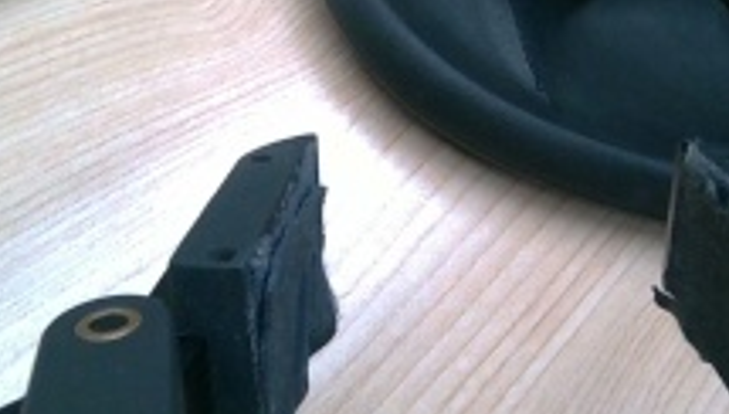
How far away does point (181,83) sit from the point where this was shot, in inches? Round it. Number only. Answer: 7
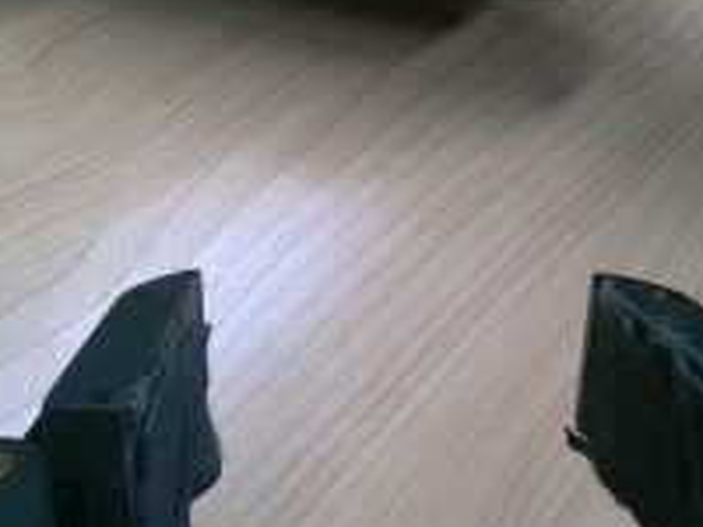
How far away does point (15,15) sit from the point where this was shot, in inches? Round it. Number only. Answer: 8
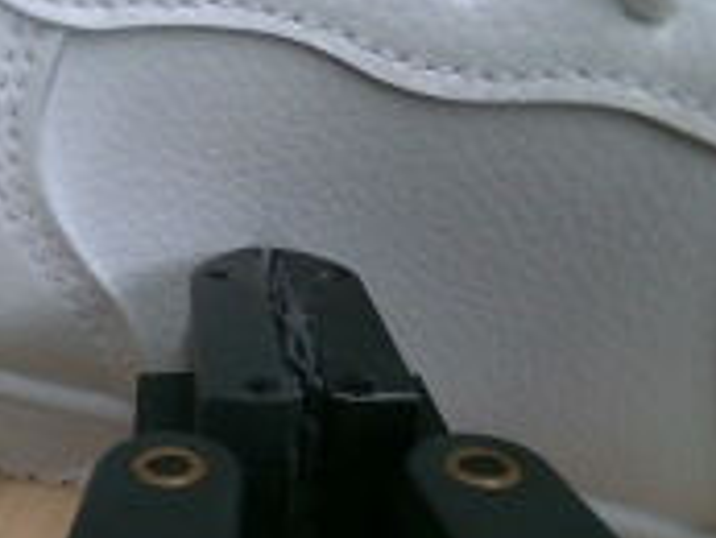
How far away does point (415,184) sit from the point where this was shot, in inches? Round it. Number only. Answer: 4
